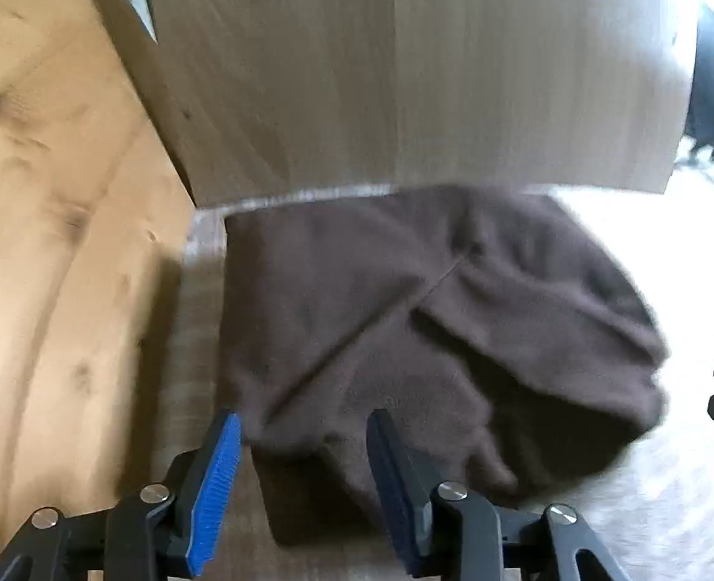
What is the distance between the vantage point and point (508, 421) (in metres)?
0.161

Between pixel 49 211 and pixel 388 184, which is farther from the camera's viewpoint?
pixel 388 184

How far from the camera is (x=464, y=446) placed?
0.151m

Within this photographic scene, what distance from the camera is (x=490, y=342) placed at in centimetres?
18.3

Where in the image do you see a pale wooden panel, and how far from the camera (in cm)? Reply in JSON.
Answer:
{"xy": [403, 35], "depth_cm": 25.2}

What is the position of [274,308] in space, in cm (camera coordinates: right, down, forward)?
(-3.9, 0.8, 17.6)

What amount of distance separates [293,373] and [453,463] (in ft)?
0.262

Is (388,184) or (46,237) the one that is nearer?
(46,237)

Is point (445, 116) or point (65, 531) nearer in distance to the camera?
point (65, 531)

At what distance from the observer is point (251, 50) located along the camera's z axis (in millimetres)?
244

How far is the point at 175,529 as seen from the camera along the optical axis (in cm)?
6.1

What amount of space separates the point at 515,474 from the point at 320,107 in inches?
11.33

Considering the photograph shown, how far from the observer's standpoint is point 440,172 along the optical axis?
349mm

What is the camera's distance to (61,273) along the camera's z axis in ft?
0.486

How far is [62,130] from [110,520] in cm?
19.9

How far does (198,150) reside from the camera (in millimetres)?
294

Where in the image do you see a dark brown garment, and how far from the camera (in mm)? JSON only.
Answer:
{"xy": [434, 333], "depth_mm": 183}

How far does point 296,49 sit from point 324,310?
209mm

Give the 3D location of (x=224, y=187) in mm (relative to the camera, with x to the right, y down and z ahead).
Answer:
(-118, -95, 323)
